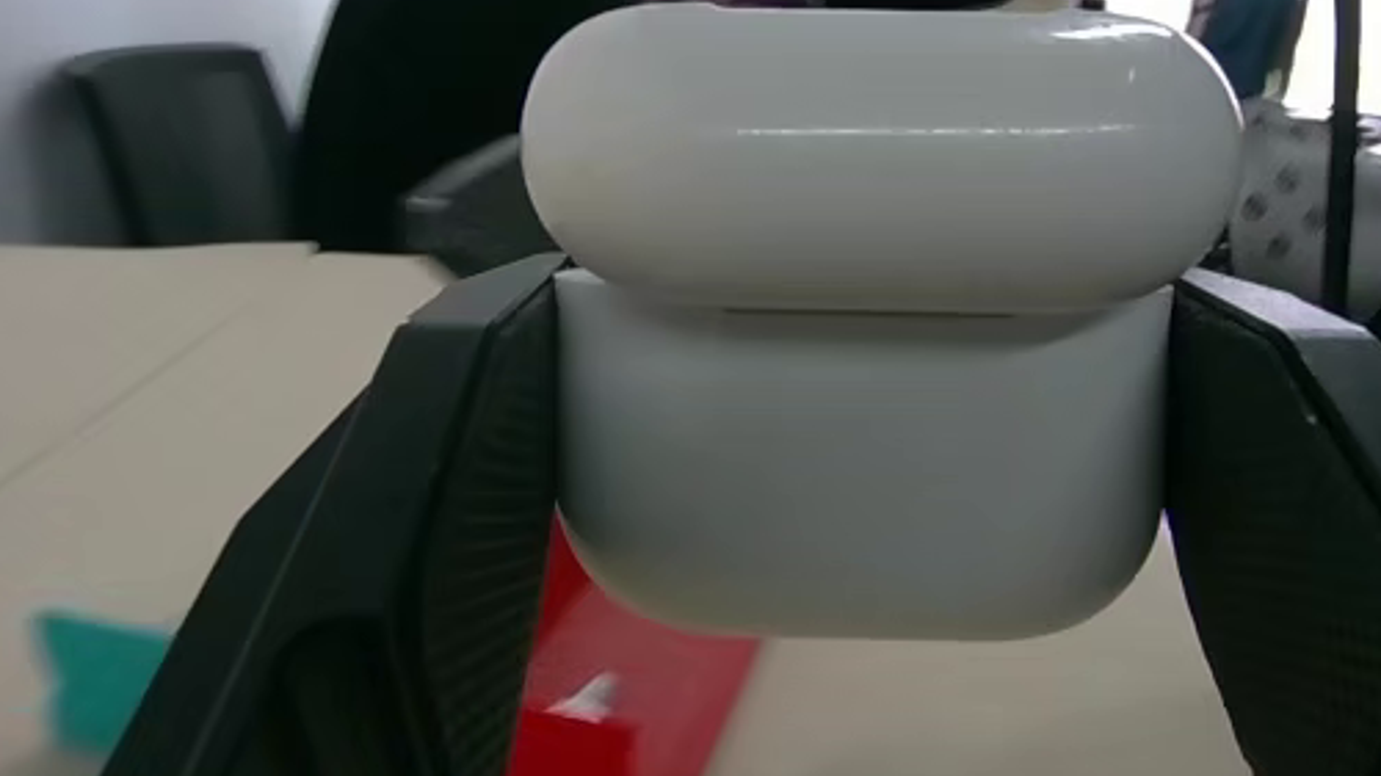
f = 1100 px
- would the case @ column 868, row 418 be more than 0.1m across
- No
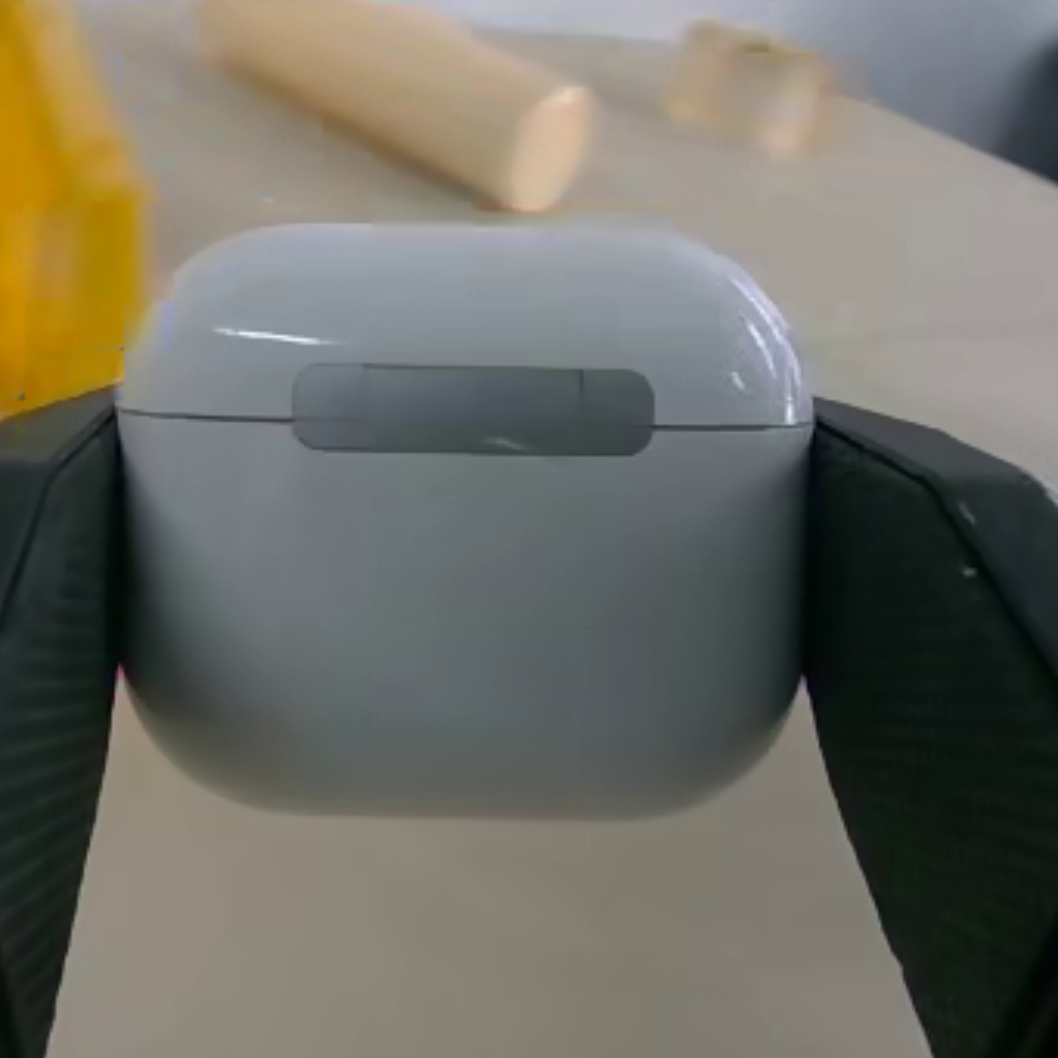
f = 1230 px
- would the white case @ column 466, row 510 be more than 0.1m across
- No
